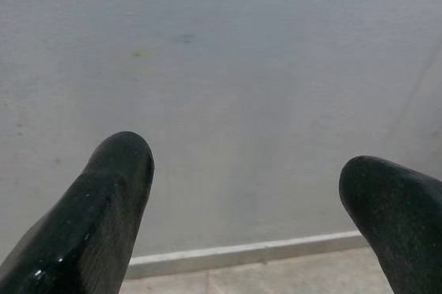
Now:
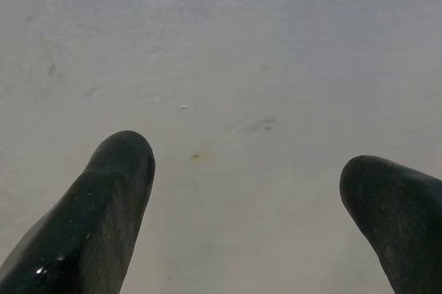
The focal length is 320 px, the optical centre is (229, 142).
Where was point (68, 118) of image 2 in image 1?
[38, 23]
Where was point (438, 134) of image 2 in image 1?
[290, 75]
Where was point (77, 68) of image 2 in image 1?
out of view
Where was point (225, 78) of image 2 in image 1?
[138, 11]
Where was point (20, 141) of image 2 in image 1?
[5, 35]
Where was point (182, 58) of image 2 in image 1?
out of view
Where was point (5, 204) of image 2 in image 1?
out of view
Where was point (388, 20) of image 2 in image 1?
out of view
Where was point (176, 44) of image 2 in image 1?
out of view
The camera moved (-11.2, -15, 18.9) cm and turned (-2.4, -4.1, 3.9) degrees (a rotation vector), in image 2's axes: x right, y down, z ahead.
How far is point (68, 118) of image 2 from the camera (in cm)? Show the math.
In image 1: (38, 23)
Lens distortion: small
Without the rotation = (38, 23) rotated by (2.4, 4.1, -3.9) degrees = (57, 25)
Parallax in y = 25 - 118 = -93 px
Pixels from centre = 25 - 142 = -117 px
Depth = (focal length * move down - pixels from centre * move ahead) / parallax = (320 * (-15) - (-117) * 18.9) / (-93) = (-4800 - (-2211.3)) / (-93) = -2588.7 / (-93) = 27.8 cm
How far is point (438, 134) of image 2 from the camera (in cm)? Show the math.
In image 1: (290, 75)
Lens distortion: small
Without the rotation = (290, 75) rotated by (2.4, 4.1, -3.9) degrees = (310, 55)
Parallax in x = 310 - 438 = -128 px
Pixels from centre = 310 - 229 = 81 px
Depth = (focal length * move right - pixels from centre * move ahead) / parallax = (320 * (-11.2) - 81 * 18.9) / (-128) = (-3584 - 1530.9) / (-128) = -5114.9 / (-128) = 40.0 cm
